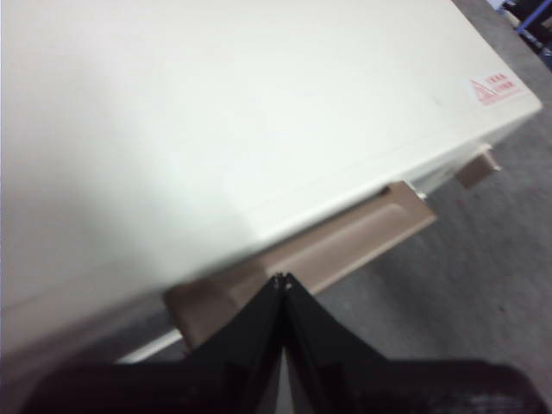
Query: distance camera pixel (245, 20)
Result: 20.5 centimeters
Query: Between pixel (488, 237) and pixel (392, 269), how far is it?
Result: 16.2 centimeters
Query: Could you estimate how far pixel (54, 326) is from the camera?
Result: 11.6 centimeters
Query: What's the straight distance from pixel (4, 359) over to pixel (58, 114)?
Result: 8.5 centimeters
